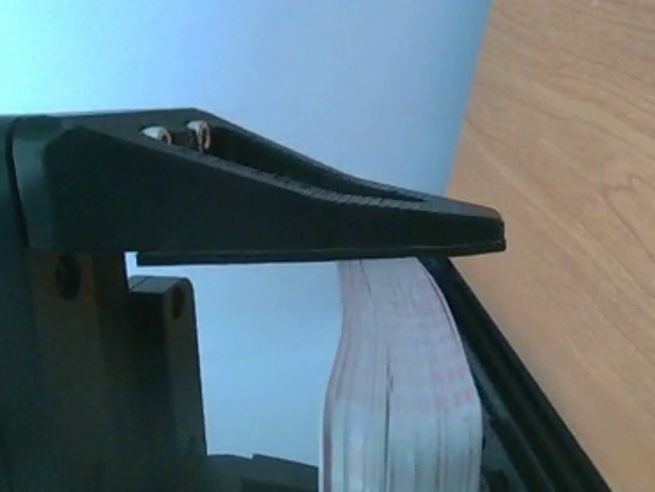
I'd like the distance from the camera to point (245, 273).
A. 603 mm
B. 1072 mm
A. 603 mm
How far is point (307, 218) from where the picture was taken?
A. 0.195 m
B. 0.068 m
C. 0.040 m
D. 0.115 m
D. 0.115 m
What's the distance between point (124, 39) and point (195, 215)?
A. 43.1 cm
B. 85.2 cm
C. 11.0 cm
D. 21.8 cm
A. 43.1 cm
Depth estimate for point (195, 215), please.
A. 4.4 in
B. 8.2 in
A. 4.4 in
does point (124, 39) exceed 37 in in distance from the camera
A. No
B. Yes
A. No
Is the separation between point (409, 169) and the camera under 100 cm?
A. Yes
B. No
A. Yes
